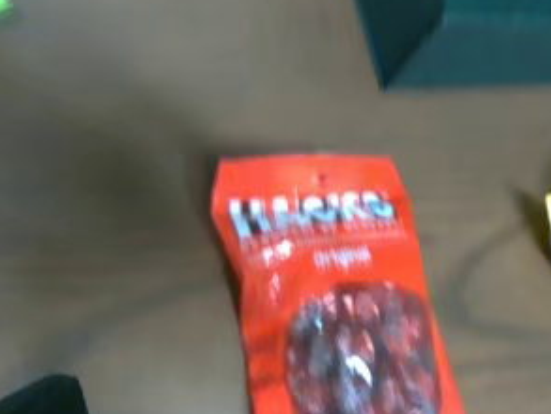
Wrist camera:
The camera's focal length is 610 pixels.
I need to know: is the surface at (318, 307) over 20 inches from the camera? Write 1 for yes and 0 for no.
0
Please give distance of the surface at (318, 307) from the surface at (484, 352). Report lengths in inches. Reply in plain English.
Straight-line distance, the surface at (318, 307) to the surface at (484, 352): 4.5 inches.
What is the Euclidean distance between the surface at (74, 234) and the surface at (226, 256)? Report lengths in inches. Reply in plain English.
Straight-line distance, the surface at (74, 234) to the surface at (226, 256): 2.7 inches.
So how far is the surface at (32, 42) from the surface at (111, 104)? Report lengths in inches. Answer in a sentence.
Measured in 3D, the distance from the surface at (32, 42) to the surface at (111, 104) is 1.9 inches.
Check whether the distance from the camera to the surface at (10, 117) exceeds 30 inches. Write 1 for yes and 0 for no.
0
Quick one: depth of the surface at (74, 234)? Report lengths in inches. Answer in a sentence.
From the look of it, the surface at (74, 234) is 11.6 inches from the camera.
Checking: how far is the surface at (32, 42) from my camera right now? Report lengths in inches. Answer in a sentence.
The surface at (32, 42) lies at roughly 12.6 inches from the camera.
The surface at (111, 104) — depth? Report lengths in inches. Answer in a sentence.
From the lens, the surface at (111, 104) is about 12.6 inches away.
